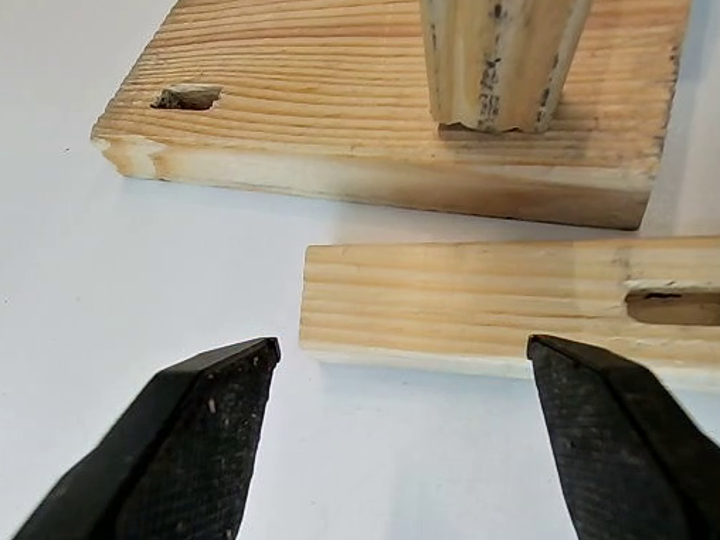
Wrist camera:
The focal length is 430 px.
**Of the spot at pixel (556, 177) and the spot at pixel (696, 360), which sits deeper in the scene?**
the spot at pixel (556, 177)

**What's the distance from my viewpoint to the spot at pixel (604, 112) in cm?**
14 centimetres

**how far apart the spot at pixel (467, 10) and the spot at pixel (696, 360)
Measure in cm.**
11 centimetres

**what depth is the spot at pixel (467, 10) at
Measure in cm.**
12 centimetres

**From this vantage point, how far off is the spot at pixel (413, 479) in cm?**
12 centimetres

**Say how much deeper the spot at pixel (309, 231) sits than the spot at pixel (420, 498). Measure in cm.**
6 centimetres

